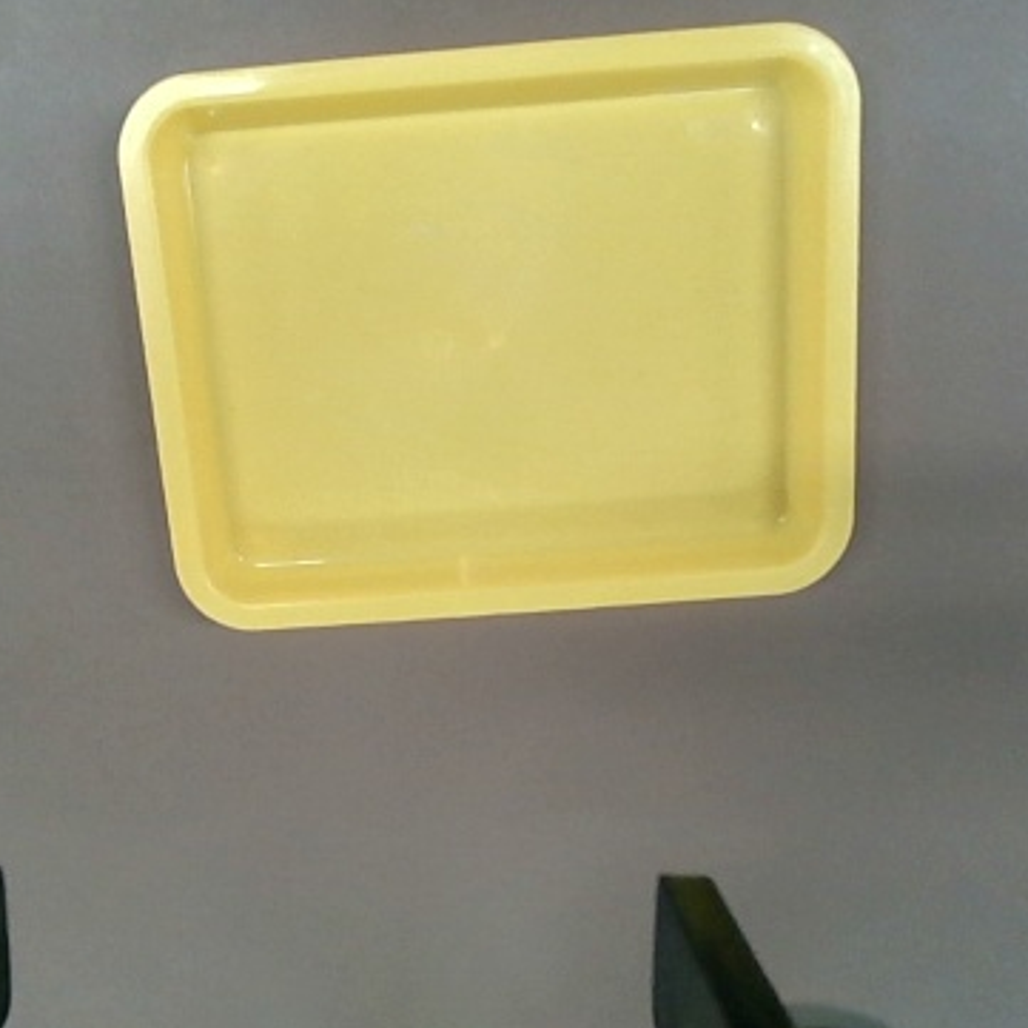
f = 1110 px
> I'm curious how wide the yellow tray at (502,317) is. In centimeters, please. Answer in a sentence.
The span of the yellow tray at (502,317) from edge to edge is 33.2 centimetres.
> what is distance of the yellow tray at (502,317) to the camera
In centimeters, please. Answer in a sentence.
Relative to the camera, the yellow tray at (502,317) sits at a depth of 53.7 centimetres.
